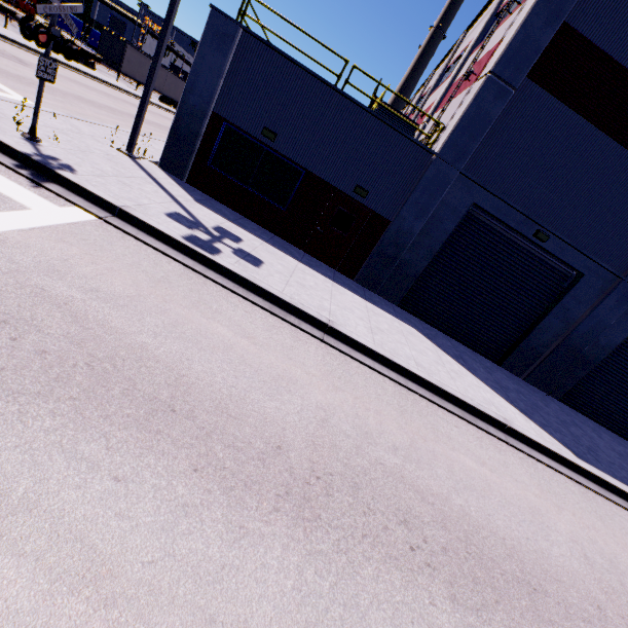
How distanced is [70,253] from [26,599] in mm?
4526

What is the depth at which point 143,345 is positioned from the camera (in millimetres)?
4165

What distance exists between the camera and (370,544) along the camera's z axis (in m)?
3.45

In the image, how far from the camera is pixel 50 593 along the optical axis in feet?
6.49

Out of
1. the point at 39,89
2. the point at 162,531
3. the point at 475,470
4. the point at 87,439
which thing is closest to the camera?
the point at 162,531

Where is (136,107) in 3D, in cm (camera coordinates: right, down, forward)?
(-1327, -1541, 2466)

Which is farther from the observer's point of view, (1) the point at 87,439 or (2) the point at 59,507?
(1) the point at 87,439

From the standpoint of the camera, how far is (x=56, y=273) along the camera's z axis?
4447mm

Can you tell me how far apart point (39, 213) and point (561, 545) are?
1017 centimetres

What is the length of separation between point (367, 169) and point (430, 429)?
8599 millimetres

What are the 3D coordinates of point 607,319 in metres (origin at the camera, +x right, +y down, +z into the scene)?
(10.79, 0.19, 12.13)

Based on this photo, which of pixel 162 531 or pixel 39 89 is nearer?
pixel 162 531

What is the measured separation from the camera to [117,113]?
18012 mm

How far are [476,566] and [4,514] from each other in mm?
4733

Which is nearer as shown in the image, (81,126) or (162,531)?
(162,531)

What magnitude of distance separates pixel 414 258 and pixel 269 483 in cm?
1033

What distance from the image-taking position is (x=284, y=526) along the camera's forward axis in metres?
3.11

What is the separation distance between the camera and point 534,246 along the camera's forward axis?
12.0 m

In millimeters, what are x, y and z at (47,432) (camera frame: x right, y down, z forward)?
(-2229, 991, 2732)

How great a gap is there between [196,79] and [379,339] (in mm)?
9865

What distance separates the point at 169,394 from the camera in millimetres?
3730

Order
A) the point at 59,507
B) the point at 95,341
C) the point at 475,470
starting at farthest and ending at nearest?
the point at 475,470
the point at 95,341
the point at 59,507

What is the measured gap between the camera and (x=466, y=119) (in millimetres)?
10255
